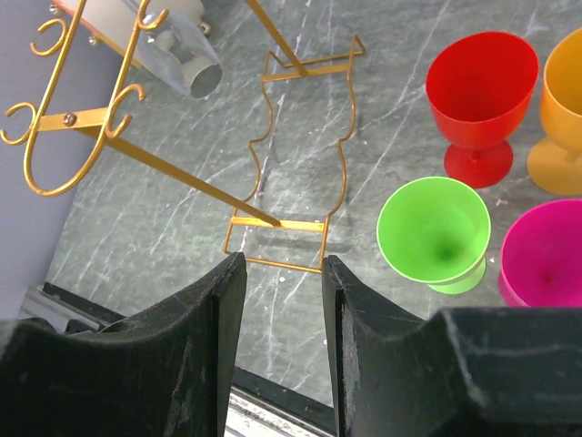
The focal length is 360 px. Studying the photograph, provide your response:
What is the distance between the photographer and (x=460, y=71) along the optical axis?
0.323 meters

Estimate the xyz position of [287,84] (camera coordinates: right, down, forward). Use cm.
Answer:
(-1.7, -22.2, 60.2)

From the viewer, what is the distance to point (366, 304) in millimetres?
87

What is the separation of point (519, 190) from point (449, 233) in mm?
123

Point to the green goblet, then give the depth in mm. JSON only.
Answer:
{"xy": [436, 232], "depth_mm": 351}

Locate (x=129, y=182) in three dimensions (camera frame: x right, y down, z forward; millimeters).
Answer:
(-345, -68, 730)

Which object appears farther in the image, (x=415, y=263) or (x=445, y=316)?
(x=415, y=263)

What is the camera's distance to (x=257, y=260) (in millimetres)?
532

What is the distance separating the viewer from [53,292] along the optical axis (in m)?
0.756

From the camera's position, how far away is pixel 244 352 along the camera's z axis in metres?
0.506

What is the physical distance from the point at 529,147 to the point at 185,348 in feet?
1.492

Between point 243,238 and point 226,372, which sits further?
point 243,238

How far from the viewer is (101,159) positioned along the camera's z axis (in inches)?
31.46

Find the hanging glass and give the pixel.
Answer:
(177, 59)

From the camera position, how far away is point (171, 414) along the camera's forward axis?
0.067m

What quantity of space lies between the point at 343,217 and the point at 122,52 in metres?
0.484

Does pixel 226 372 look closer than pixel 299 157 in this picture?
Yes

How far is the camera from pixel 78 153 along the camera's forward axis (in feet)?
2.760

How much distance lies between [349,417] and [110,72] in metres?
1.009
